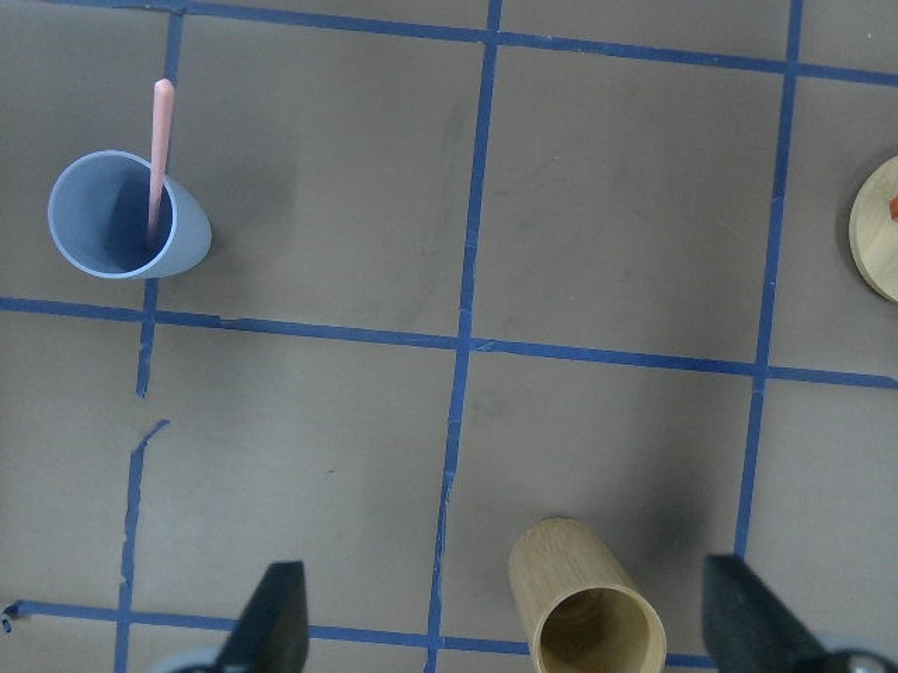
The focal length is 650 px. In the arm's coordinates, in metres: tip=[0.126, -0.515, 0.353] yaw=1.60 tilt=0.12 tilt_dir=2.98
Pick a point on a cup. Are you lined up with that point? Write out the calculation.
Cup: at (125, 218)
Where the gripper would land: (459, 422)
Offset right in the picture ≈ -0.246 m
Offset up in the picture ≈ 0.158 m
Picture right, in the arm's axes = (cos(yaw), sin(yaw)) = (cos(1.60), sin(1.60)) = (-0.029, 1.000)
Picture up, in the arm's axes = (-sin(yaw), cos(yaw)) = (-1.000, -0.029)
Move = offset right × picture right + offset up × picture up = -0.246 × (-0.029, 1.000) + 0.158 × (-1.000, -0.029) = (-0.151, -0.251) m
Goal = tip + move = (0.126, -0.515) + (-0.151, -0.251) = (-0.025, -0.766) m
Distance to move = √((-0.151)² + (-0.251)²) = 0.293 m
Lined up (within 0.02 m)? 0.293 ≥ 0.02, so no
